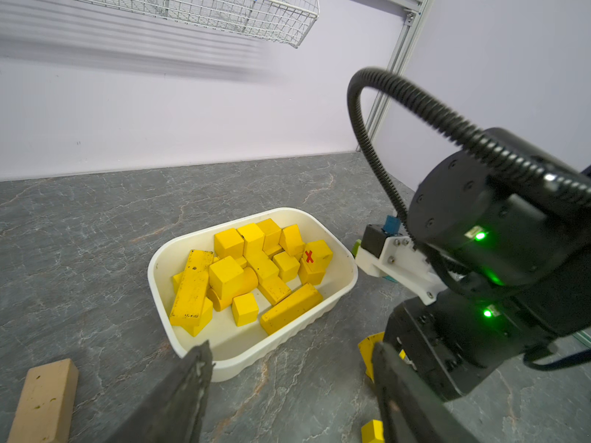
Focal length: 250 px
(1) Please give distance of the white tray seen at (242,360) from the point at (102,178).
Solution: around 17.1 inches
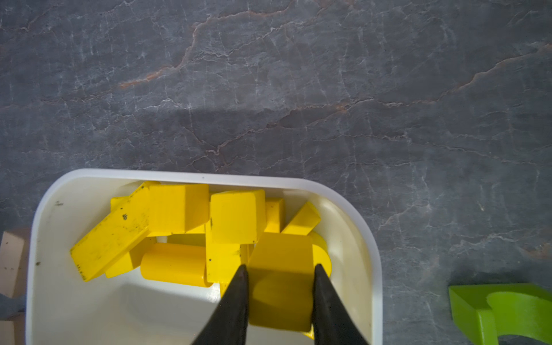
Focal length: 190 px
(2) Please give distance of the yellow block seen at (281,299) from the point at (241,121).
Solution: around 5.7 inches
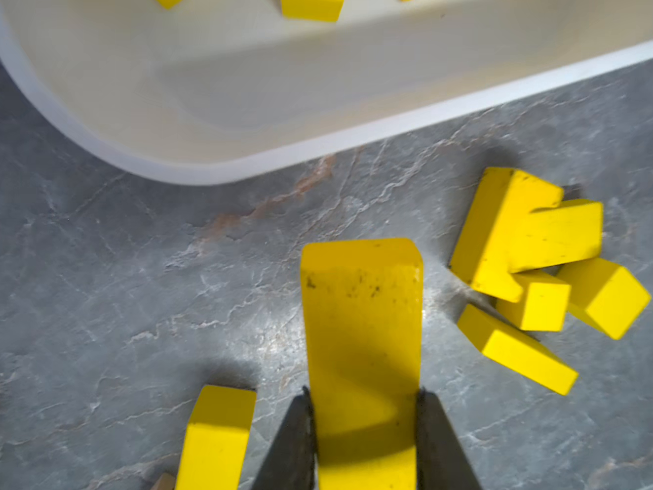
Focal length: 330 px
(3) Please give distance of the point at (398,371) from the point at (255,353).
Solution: around 4.9 inches
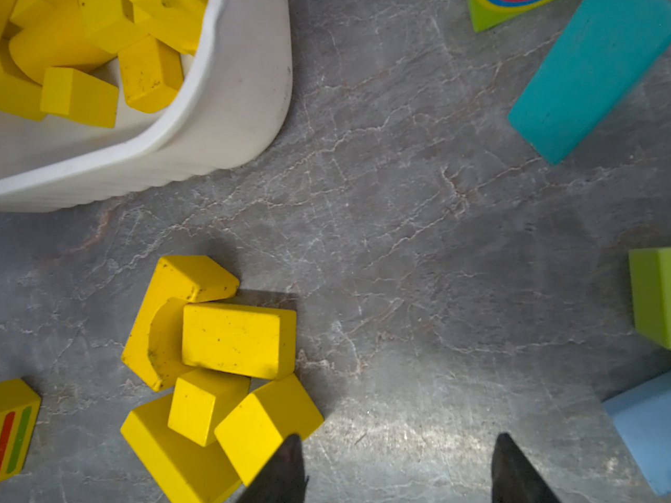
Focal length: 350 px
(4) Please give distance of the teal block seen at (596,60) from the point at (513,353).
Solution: around 4.2 inches
